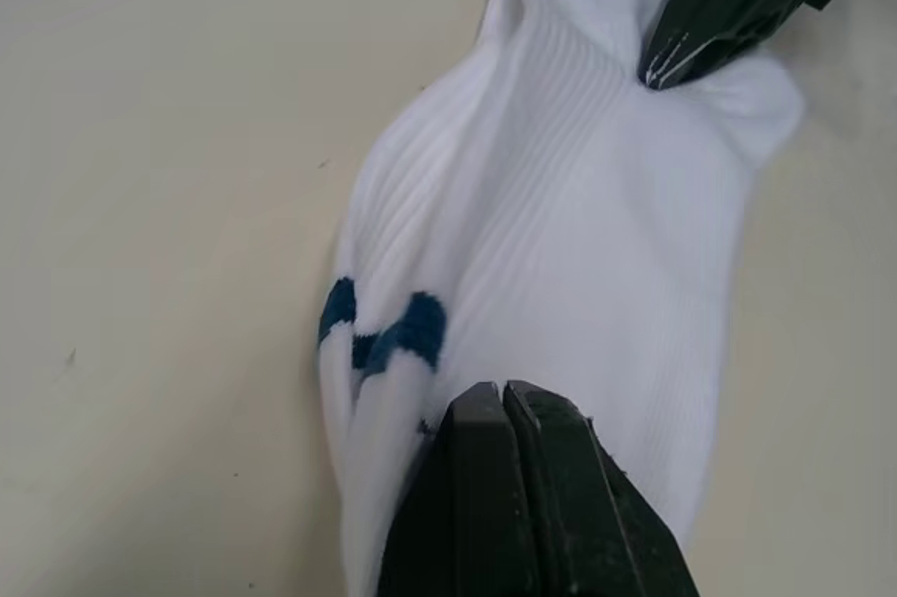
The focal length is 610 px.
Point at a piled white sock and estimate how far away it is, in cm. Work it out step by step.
Pixel: (542, 234)
Endpoints: (331, 291), (717, 390)
Apparent span = √((717 - 331)² + (390 - 291)²) = 398 px
Actual span ≈ 7.9 cm
Depth = focal length · actual span / apparent span = 610 · 7.9 / 398 = 12.1 cm
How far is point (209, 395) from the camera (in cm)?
10.8
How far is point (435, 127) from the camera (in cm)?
13.1
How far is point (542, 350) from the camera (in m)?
0.111
